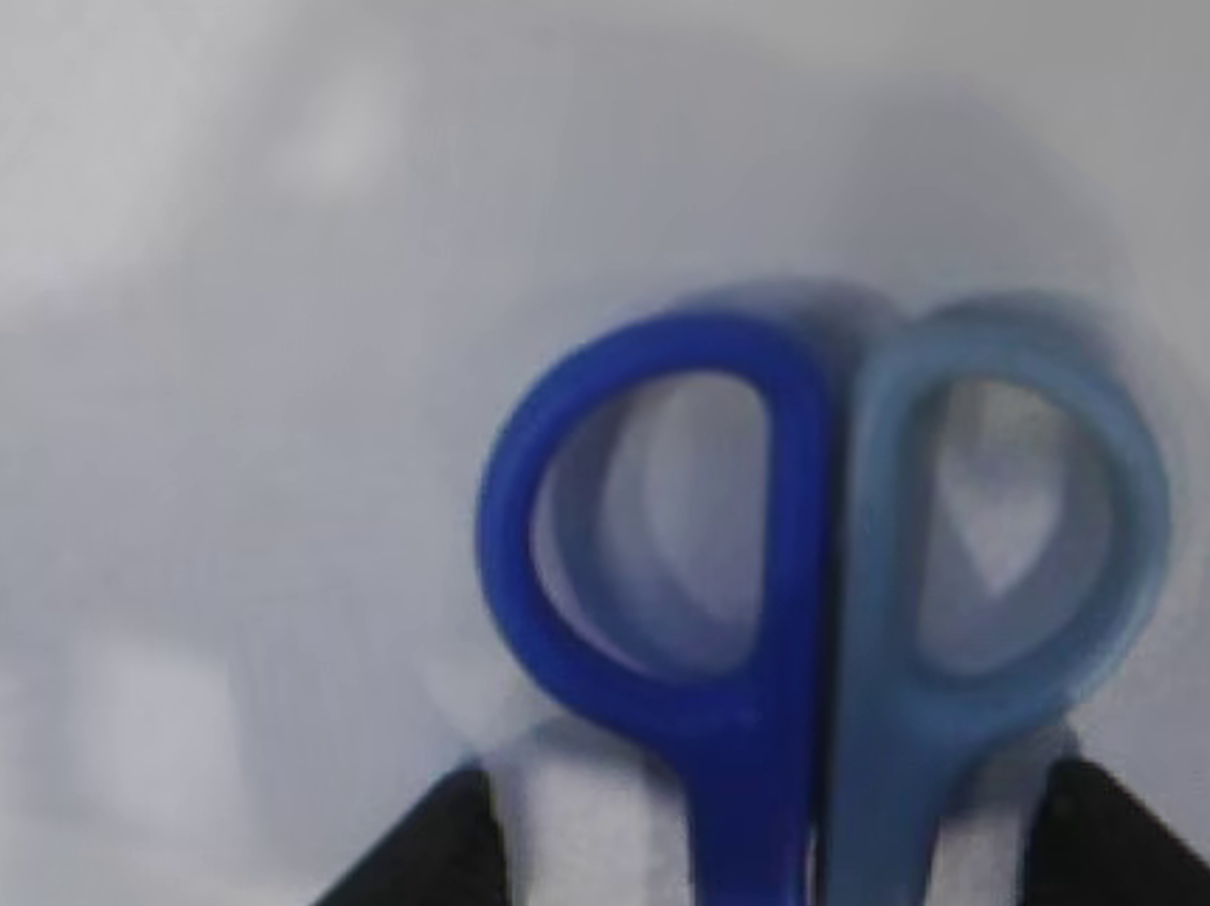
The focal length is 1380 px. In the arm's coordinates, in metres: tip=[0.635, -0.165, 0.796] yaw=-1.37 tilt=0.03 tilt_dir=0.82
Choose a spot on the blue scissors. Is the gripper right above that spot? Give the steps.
Blue scissors: pixel (825, 752)
Spot straight below the gripper: (758, 804)
Offset right in the image ≈ 0.005 m
Offset up in the image ≈ 0.009 m
Image right, in the arm's axes = (cos(yaw), sin(yaw)) = (cos(-1.37), sin(-1.37)) = (0.199, -0.980)
Image up, in the arm's axes = (-sin(yaw), cos(yaw)) = (0.980, 0.199)
Move = offset right × image right + offset up × image up = 0.005 × (0.199, -0.980) + 0.009 × (0.980, 0.199) = (0.010, -0.003) m
Goal = tip + move = (0.635, -0.165) + (0.010, -0.003) = (0.645, -0.168) m
Distance to move = √(0.010² + (-0.003)²) = 0.010 m
Lined up (within 0.02 m)? 0.010 < 0.02, so yes
